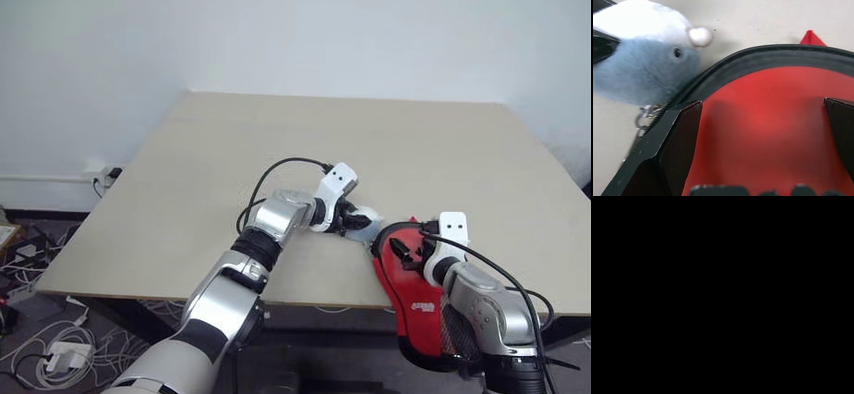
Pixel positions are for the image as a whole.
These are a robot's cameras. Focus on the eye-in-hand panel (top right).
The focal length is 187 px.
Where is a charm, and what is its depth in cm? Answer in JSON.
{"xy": [640, 67], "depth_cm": 10.4}
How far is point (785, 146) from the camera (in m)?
0.095
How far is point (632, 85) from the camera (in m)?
0.109
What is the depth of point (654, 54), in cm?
10.7
